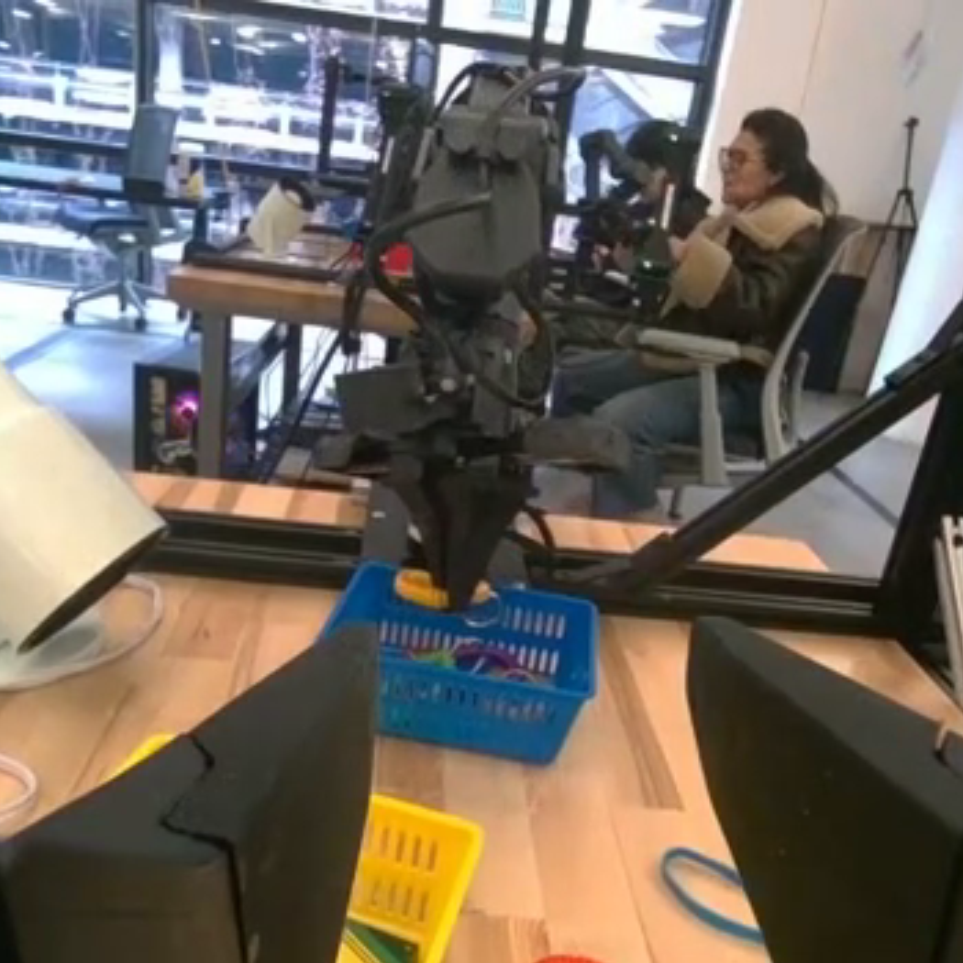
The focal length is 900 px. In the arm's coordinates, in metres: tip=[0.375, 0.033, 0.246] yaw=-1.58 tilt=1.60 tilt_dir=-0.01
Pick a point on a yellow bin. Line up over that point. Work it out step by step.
Yellow bin: at (422, 843)
Spot straight below the gripper: below the image
Error right in the image: about -0.007 m
Error up in the image: about 0.205 m
Image right, in the arm's axes = (cos(yaw), sin(yaw)) = (cos(-1.58), sin(-1.58)) = (-0.009, -1.000)
Image up, in the arm's axes = (-sin(yaw), cos(yaw)) = (1.000, -0.009)
Move = error right * image right + error up * image up = -0.007 * (-0.009, -1.000) + 0.205 * (1.000, -0.009) = (0.205, 0.005) m
Target = tip + move = (0.375, 0.033) + (0.205, 0.005) = (0.580, 0.038) m
Length of the move = sqrt(0.205^2 + 0.005^2) = 0.205 m
Lined up before the move (within 0.02 m)? 0.205 >= 0.02, so no
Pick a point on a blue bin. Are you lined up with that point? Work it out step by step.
Blue bin: at (460, 711)
Spot straight below the gripper: below the image
Error right in the image: about 0.010 m
Error up in the image: about 0.330 m
Image right, in the arm's axes = (cos(yaw), sin(yaw)) = (cos(-1.58), sin(-1.58)) = (-0.009, -1.000)
Image up, in the arm's axes = (-sin(yaw), cos(yaw)) = (1.000, -0.009)
Move = error right * image right + error up * image up = 0.010 * (-0.009, -1.000) + 0.330 * (1.000, -0.009) = (0.330, -0.013) m
Target = tip + move = (0.375, 0.033) + (0.330, -0.013) = (0.705, 0.020) m
Length of the move = sqrt(0.330^2 + (-0.013)^2) = 0.330 m
Lined up (within 0.02 m)? 0.330 >= 0.02, so no
